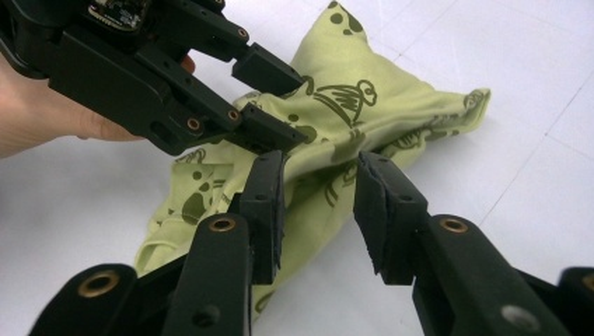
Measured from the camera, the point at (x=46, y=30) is 3.7in away.
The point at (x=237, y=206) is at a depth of 3.4in.
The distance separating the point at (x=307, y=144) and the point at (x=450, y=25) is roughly 7.6in.
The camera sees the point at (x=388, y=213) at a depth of 3.0in.
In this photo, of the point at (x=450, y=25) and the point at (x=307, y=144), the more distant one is the point at (x=450, y=25).
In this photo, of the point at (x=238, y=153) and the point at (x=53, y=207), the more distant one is the point at (x=53, y=207).
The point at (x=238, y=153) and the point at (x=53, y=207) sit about 6.2in from each other.
